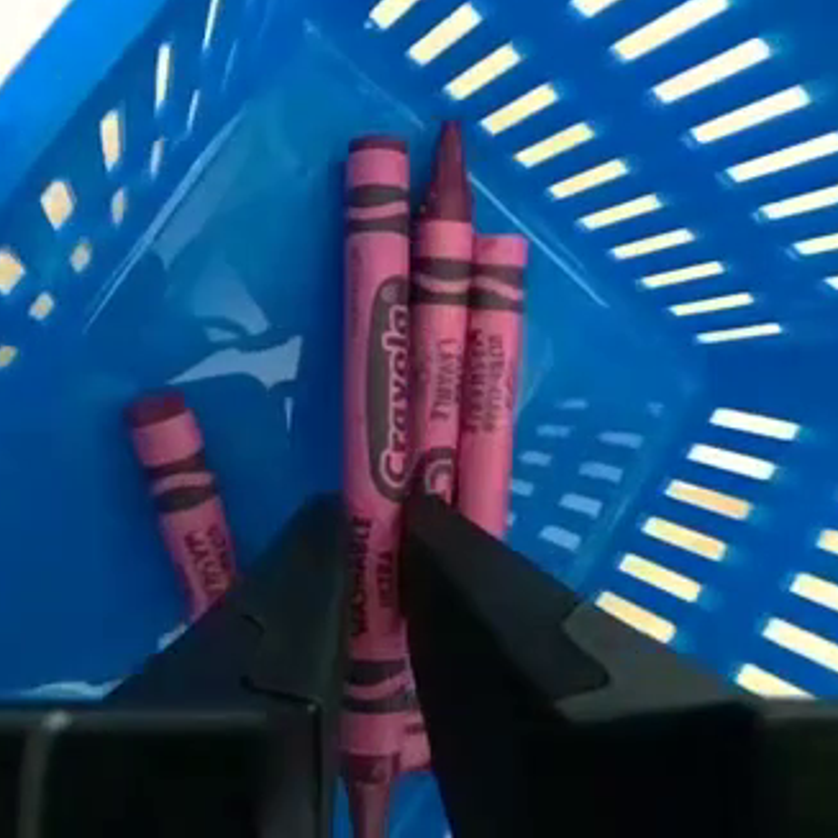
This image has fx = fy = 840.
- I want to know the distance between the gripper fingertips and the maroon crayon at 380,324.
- 2.6 cm.
